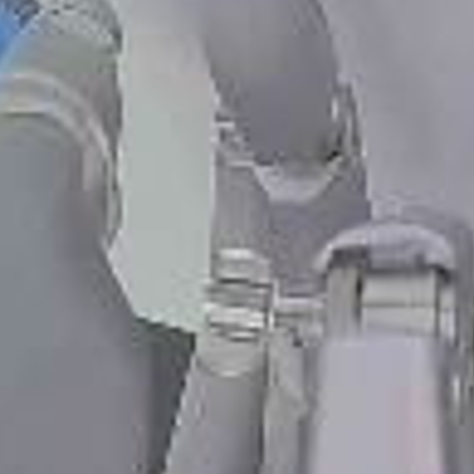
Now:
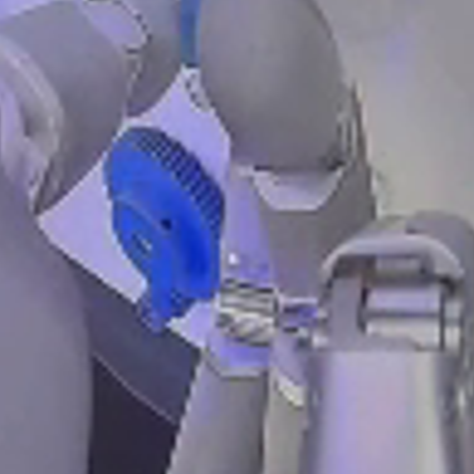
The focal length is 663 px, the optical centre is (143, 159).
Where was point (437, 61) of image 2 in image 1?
out of view
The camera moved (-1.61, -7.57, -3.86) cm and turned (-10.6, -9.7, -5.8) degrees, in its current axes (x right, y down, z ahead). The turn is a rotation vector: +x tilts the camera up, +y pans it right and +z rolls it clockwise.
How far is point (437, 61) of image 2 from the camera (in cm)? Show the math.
In image 1: out of view, so can't triangulate
Depth by eye ≈ 13.4 cm
